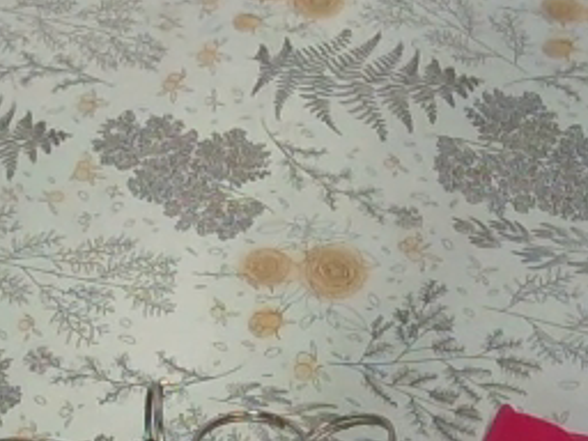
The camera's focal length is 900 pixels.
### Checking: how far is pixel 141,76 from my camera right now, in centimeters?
64.8 cm

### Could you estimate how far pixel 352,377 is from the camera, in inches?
20.5 in

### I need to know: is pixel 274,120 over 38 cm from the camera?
yes

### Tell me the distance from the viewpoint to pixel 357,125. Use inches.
24.9 in

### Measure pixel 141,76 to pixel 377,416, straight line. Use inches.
11.7 in

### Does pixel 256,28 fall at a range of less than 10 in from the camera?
no

